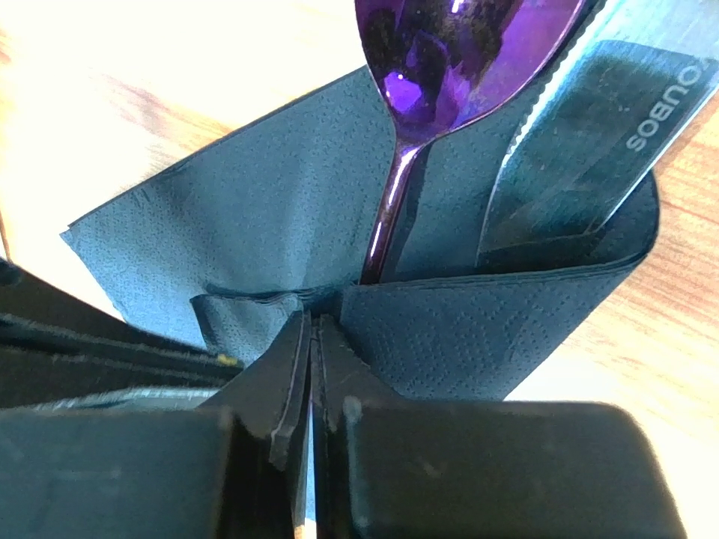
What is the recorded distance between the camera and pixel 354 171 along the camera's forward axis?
0.117m

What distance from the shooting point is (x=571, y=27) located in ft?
0.268

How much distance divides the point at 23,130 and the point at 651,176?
0.676 feet

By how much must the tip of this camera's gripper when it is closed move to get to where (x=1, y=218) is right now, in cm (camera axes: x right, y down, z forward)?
(-16.6, -4.3, 7.8)

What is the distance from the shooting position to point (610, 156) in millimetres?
89

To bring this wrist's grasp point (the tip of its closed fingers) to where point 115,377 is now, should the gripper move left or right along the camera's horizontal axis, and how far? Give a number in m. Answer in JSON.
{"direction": "left", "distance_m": 0.046}

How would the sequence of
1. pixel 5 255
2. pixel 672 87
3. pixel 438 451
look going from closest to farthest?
pixel 438 451, pixel 672 87, pixel 5 255

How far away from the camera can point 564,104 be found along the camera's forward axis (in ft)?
0.289

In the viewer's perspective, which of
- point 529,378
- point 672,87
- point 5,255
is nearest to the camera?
point 672,87

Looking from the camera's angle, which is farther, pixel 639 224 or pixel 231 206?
pixel 231 206

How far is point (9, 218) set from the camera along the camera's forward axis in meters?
0.223

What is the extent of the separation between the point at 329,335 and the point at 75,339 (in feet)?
0.206

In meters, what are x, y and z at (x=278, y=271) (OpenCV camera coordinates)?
(-0.025, 0.001, 0.146)

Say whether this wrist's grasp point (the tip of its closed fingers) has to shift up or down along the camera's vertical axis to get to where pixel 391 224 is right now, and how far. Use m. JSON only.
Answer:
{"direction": "up", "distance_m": 0.028}

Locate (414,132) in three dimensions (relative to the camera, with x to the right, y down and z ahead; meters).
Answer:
(0.011, -0.028, 0.101)

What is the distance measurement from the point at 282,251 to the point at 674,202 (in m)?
0.094

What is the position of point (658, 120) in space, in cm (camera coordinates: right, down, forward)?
(4.9, -2.4, 8.4)

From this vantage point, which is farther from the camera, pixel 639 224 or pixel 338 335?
pixel 338 335

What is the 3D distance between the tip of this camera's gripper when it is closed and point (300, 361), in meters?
0.047

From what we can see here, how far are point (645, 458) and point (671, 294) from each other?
7.9 centimetres

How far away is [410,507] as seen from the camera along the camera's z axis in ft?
0.099

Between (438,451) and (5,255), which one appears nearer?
(438,451)

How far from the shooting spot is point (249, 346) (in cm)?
16.9

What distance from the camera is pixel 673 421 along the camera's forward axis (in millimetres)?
115

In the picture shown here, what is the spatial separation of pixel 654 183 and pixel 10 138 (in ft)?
0.721

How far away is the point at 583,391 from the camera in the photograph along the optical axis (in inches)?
4.77

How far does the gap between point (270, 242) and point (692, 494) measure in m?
0.124
